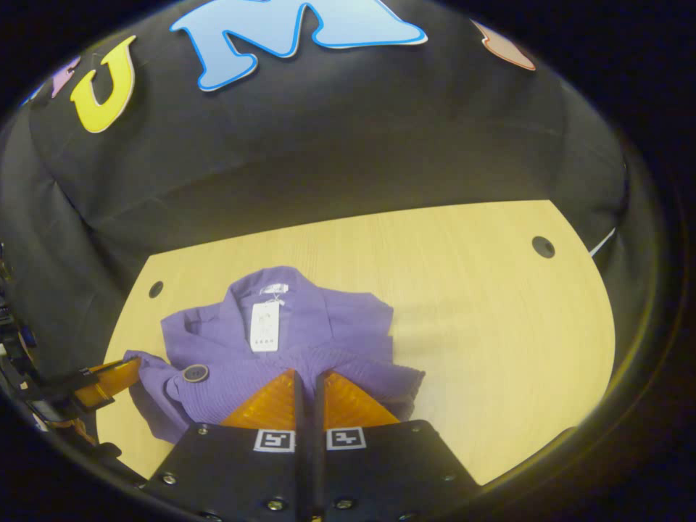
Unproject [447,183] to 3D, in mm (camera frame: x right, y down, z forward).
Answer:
(196, -166, 395)

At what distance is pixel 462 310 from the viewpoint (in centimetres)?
29.6

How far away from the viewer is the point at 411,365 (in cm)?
25.8

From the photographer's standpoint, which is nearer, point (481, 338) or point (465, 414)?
point (465, 414)

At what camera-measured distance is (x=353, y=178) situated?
0.391 meters

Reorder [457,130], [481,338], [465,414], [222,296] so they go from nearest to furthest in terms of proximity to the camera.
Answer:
[465,414] < [481,338] < [457,130] < [222,296]

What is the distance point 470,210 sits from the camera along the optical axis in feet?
1.403

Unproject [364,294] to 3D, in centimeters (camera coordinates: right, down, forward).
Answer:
(2.4, 5.4, 32.9)

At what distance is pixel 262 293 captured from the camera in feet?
1.184

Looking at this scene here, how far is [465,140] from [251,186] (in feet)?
1.340

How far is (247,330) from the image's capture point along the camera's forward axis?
0.321m

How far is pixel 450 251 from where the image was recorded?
0.371 meters

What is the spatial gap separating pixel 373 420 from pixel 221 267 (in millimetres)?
465

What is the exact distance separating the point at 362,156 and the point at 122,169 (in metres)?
0.539

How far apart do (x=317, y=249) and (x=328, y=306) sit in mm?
146

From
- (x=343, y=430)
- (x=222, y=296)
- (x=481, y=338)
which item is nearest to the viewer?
(x=343, y=430)

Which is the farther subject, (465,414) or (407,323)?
(407,323)

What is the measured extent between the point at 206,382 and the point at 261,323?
0.208 meters

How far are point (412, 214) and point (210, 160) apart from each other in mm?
405

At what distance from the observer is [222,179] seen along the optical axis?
376 millimetres

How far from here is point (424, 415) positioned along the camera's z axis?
0.206m

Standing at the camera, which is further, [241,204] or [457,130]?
[241,204]

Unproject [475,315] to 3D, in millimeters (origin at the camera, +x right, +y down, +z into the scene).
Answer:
(184, 84, 286)
